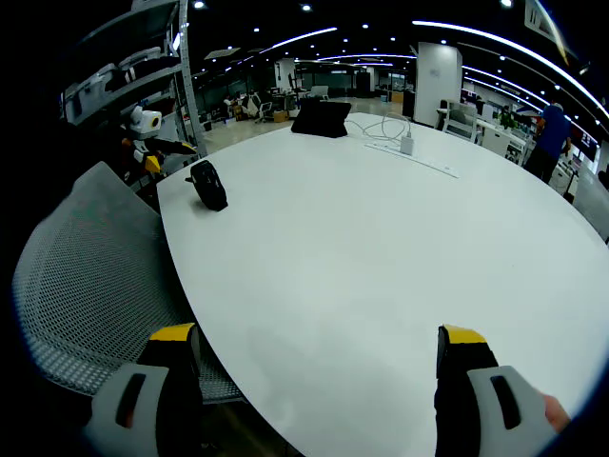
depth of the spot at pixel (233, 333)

Close to 18.5 cm.

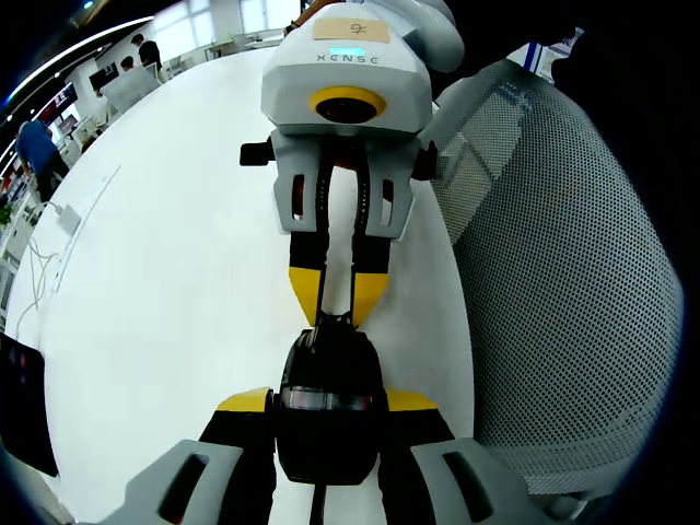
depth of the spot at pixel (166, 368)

Close to 14.7 cm.

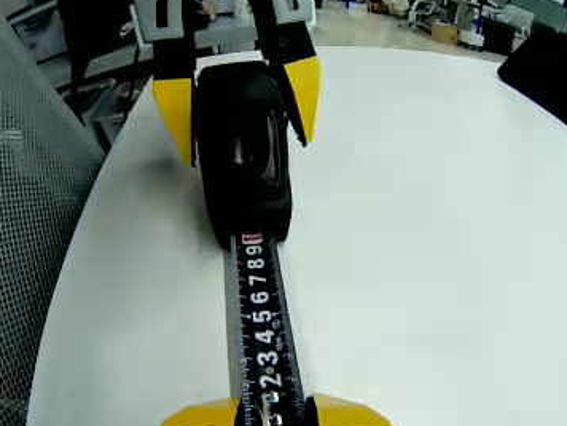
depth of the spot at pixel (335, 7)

Close to 485.0 cm.

